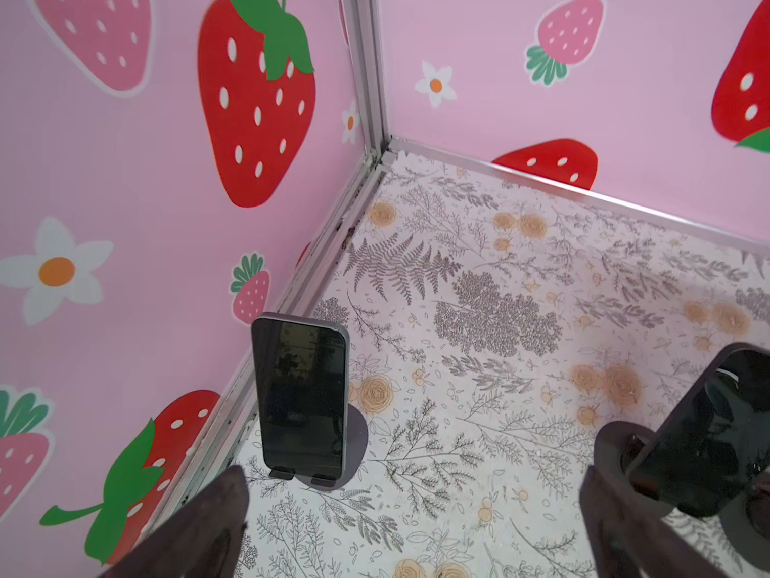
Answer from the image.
Which side should I shove the phone stand near (x=621, y=437) from, right or left, so it slides out of the frame across the closer side edge?
A. right
B. left
B

To push the phone stand near (x=621, y=437) out of the shot without it ever being centred, should the camera turn right or left?
A. right
B. left
B

